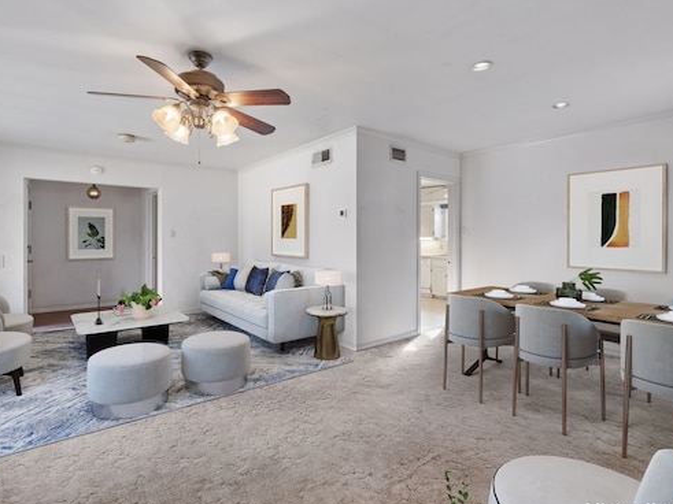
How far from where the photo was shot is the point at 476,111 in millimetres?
3949

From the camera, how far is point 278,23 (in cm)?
228

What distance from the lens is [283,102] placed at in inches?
98.2

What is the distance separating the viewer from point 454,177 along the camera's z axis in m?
5.77

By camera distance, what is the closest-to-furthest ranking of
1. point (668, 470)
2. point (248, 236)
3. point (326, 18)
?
point (668, 470) → point (326, 18) → point (248, 236)

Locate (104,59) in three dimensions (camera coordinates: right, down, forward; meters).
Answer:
(-1.68, -1.40, 2.67)

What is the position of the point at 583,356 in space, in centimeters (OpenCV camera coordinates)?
(177, 75, 286)

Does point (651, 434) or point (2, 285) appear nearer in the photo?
point (651, 434)

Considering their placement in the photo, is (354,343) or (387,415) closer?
(387,415)

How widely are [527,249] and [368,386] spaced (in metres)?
3.09

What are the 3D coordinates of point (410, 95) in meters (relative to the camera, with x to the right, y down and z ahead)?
(0.67, -1.43, 3.49)

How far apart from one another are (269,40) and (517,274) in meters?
4.42

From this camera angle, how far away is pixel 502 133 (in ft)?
15.6

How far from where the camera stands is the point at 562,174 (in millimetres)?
4846

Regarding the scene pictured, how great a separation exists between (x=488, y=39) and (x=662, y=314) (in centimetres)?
232

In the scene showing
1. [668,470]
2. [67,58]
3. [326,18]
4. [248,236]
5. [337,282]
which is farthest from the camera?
[248,236]

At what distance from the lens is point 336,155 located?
4812mm

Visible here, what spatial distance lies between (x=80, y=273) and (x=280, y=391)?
5.66 m

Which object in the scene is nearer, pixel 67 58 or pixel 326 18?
pixel 326 18

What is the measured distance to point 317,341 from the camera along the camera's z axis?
431 cm

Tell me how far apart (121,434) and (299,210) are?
139 inches

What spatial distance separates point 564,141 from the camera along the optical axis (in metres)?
4.81

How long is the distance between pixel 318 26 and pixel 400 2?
1.69ft
